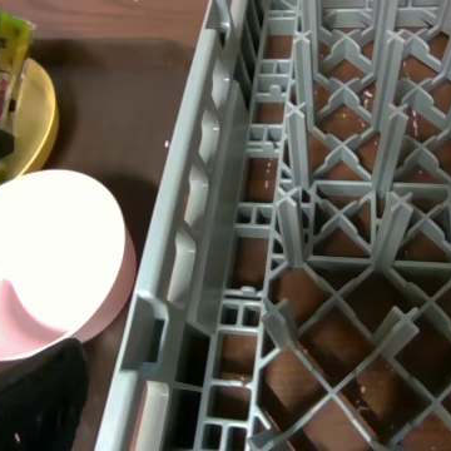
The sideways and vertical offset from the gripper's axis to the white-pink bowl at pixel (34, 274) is 7 in left and 3 in down.
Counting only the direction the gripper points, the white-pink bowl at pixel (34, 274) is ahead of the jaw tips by 7 in.
